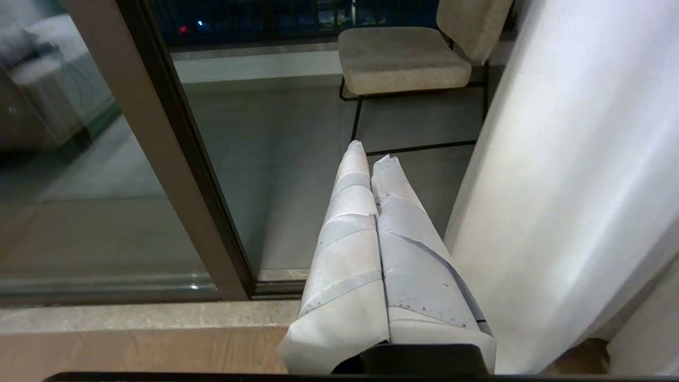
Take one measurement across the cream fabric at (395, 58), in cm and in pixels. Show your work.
Physical size ≈ 52.0 cm
Edge pixels: (340, 63), (455, 54)
Size in pixels = √((455 − 340)² + (63 − 54)²) = 115 px
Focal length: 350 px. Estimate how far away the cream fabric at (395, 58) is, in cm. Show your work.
Depth = focal length × physical size / size in pixels = 350 × 52.0 / 115 = 158.3 cm
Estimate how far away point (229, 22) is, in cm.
211.3
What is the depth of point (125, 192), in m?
1.52
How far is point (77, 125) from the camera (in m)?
1.61
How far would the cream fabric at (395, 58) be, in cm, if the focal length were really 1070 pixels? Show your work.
Depth = focal length × physical size / size in pixels = 1070 × 52.0 / 115 = 483.8 cm
